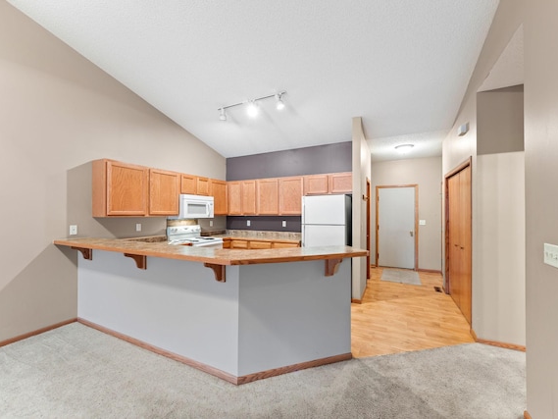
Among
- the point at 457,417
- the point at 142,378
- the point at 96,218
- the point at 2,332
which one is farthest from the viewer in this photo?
the point at 96,218

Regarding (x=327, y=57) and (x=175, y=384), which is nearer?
(x=175, y=384)

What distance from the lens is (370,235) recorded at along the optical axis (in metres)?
6.04

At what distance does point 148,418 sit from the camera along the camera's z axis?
1.70m

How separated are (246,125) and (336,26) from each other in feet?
7.84

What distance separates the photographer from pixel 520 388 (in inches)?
81.7

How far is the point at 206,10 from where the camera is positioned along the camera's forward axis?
8.27 feet

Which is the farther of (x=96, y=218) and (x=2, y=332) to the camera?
(x=96, y=218)

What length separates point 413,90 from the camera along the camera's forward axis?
3370 millimetres

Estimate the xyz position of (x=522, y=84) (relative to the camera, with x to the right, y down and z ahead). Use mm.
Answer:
(2428, -1247, 2642)

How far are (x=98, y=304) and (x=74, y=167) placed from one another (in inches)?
69.2

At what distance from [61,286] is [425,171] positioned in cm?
705

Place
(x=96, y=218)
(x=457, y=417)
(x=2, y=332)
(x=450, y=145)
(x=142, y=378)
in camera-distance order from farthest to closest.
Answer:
1. (x=450, y=145)
2. (x=96, y=218)
3. (x=2, y=332)
4. (x=142, y=378)
5. (x=457, y=417)

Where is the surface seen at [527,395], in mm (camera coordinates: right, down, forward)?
(1664, 1253, 1776)

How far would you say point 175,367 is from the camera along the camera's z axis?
7.36ft

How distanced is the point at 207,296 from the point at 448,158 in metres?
4.39

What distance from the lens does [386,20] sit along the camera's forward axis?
2450mm

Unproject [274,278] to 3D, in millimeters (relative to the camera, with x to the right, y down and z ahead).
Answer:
(-45, 565, 2121)

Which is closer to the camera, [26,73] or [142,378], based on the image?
[142,378]

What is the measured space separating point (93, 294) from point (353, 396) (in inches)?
121

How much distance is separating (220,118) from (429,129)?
11.3 ft

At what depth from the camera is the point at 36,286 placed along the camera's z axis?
2.92 meters

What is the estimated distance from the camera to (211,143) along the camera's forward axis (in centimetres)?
540
